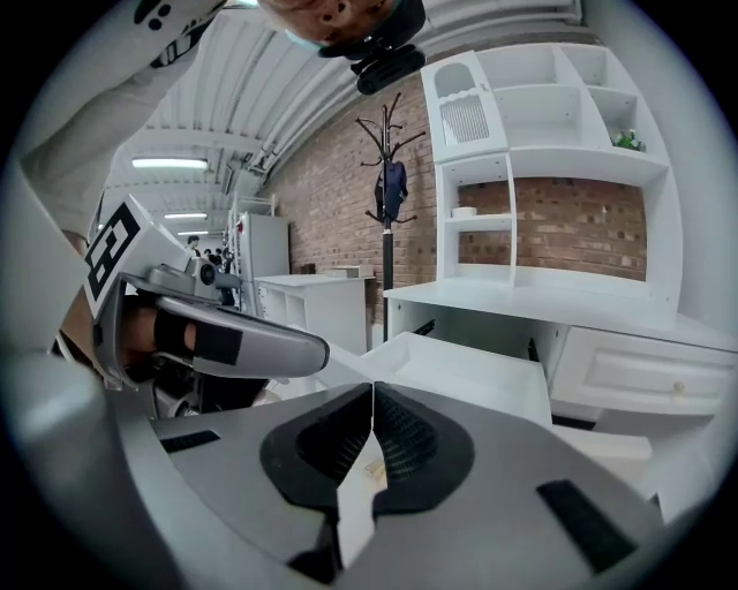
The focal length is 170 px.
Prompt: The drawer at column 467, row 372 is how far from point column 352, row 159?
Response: 166.3 centimeters

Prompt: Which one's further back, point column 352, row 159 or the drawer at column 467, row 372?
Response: Point column 352, row 159

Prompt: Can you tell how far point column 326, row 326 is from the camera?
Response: 110.2 centimeters

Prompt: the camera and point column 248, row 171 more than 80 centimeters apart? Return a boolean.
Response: True

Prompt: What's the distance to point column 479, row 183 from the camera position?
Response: 75.6 centimeters

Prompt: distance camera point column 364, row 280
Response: 136.2 centimeters

